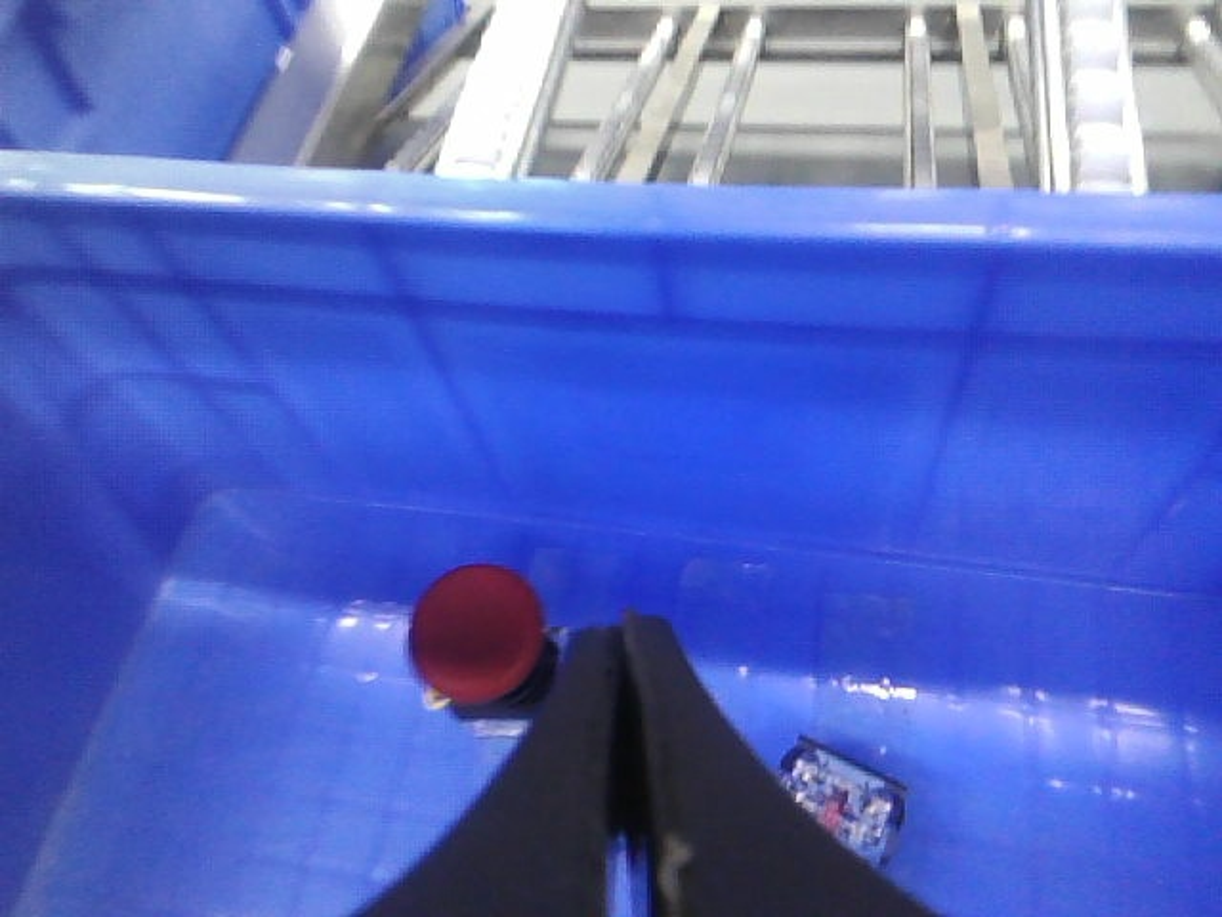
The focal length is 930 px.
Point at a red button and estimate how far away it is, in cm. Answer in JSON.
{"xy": [478, 621], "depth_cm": 24.3}
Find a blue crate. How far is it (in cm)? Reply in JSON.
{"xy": [884, 438], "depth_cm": 24.4}
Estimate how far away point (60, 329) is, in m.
0.275
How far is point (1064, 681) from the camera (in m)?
0.282
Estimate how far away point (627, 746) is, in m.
0.094
